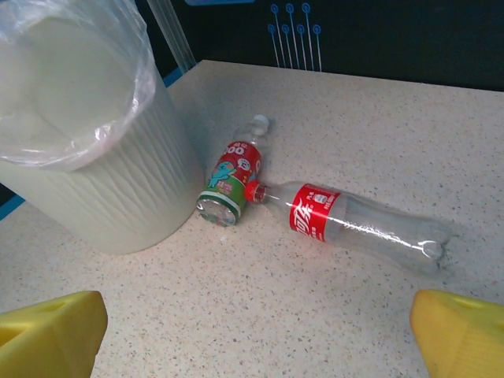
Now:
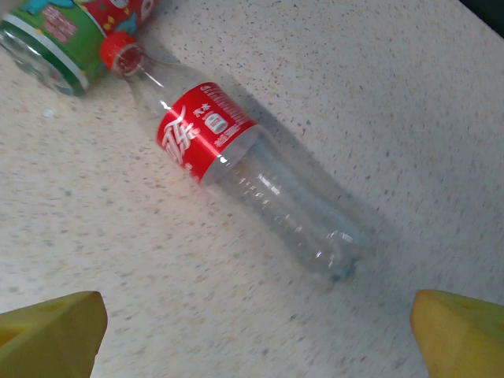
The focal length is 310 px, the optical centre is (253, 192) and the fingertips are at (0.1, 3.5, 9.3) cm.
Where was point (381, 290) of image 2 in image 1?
[488, 273]
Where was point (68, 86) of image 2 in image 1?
[233, 217]
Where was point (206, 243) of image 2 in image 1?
[341, 279]
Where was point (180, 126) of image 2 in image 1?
[301, 208]
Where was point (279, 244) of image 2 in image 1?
[391, 263]
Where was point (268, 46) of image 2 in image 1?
[330, 158]
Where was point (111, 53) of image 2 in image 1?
[251, 192]
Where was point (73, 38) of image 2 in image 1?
[232, 191]
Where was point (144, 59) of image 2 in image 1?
[266, 189]
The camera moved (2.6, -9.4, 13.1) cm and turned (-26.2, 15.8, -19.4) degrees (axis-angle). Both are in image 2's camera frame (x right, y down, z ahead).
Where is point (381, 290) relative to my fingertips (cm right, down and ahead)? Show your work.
Match in image 1: (488, 273)
Lens distortion: small
With the camera's turn undone = (488, 273) rotated by (26.2, -15.8, 19.4) degrees = (357, 177)
Disparity in y = 177 − 290 = -113 px
Pixels from centre = 177 − 192 = -15 px
Depth = (focal length × move down − pixels from centre × move ahead) ÷ disparity = (310 × (-9.4) − (-15) × 13.1) ÷ (-113) = (-2914 − (-196.5)) ÷ (-113) = -2717.5 ÷ (-113) = 24.0 cm
Right of the camera ≈ 10.1 cm
Down from the camera ≈ 7.7 cm
Offset = (right, down, depth) − fingertips = (10.1, 7.7, 24.0) − (0.1, 3.5, 9.3) = (10.0, 4.2, 14.7) cm
Between the fingers? no
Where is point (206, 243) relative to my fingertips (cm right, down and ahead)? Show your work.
Match in image 1: (341, 279)
Lens distortion: small
With the camera's turn undone = (341, 279) rotated by (26.2, -15.8, 19.4) degrees = (244, 144)
Disparity in y = 144 − 243 = -99 px
Pixels from centre = 144 − 192 = -48 px
Depth = (focal length × move down − pixels from centre × move ahead) ÷ disparity = (310 × (-9.4) − (-48) × 13.1) ÷ (-99) = (-2914 − (-628.8)) ÷ (-99) = -2285.2 ÷ (-99) = 23.1 cm
Right of the camera = (x − centre x) × depth ÷ focal length = (206 − 253) × 23.1 ÷ 310 = -3.5 cm
Down from the camera = (y − centre y) × depth ÷ focal length = (243 − 192) × 23.1 ÷ 310 = 3.8 cm
Offset = (right, down, depth) − fingertips = (-3.5, 3.8, 23.1) − (0.1, 3.5, 9.3) = (-3.6, 0.3, 13.8) cm
Between the fingers? no
